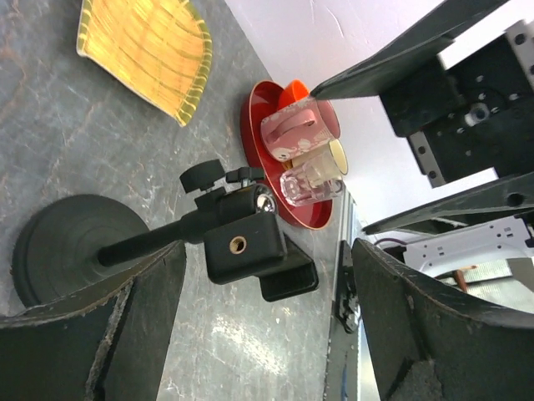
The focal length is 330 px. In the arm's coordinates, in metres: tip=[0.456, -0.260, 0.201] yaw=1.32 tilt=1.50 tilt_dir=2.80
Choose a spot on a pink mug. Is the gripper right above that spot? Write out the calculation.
Pink mug: at (304, 125)
Going straight down, the gripper lands at: (268, 242)
Offset right in the image ≈ 0.217 m
Offset up in the image ≈ 0.319 m
Image right, in the arm's axes = (cos(yaw), sin(yaw)) = (cos(1.32), sin(1.32)) = (0.248, 0.969)
Image up, in the arm's axes = (-sin(yaw), cos(yaw)) = (-0.969, 0.248)
Move = offset right * image right + offset up * image up = 0.217 * (0.248, 0.969) + 0.319 * (-0.969, 0.248) = (-0.255, 0.289) m
New position = tip + move = (0.456, -0.260) + (-0.255, 0.289) = (0.201, 0.029) m
Length of the move = sqrt((-0.255)^2 + 0.289^2) = 0.385 m
Lined up (within 0.02 m)? 0.385 >= 0.02, so no
